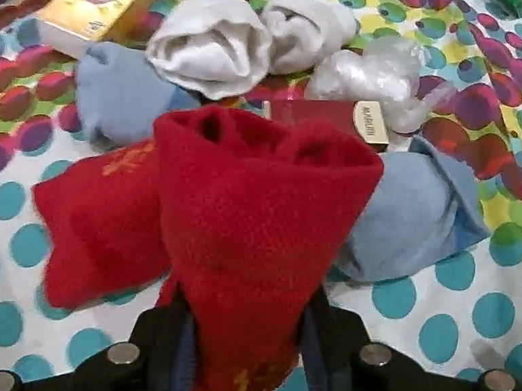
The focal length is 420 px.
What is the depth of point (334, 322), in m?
0.093
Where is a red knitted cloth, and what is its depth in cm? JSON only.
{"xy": [261, 201], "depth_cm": 8.7}
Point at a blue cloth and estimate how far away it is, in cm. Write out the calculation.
Location: (121, 91)
Opposite edges: (90, 139), (152, 67)
Size in pixels = sqrt((152 - 90)^2 + (139 - 67)^2) = 95 px
Real size: about 5.1 cm
Depth = focal length * real size / size in pixels = 420 * 5.1 / 95 = 22.5 cm
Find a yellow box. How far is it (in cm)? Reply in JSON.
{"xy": [103, 3], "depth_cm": 24.8}
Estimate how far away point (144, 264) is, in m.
0.175
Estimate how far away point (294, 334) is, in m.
0.103
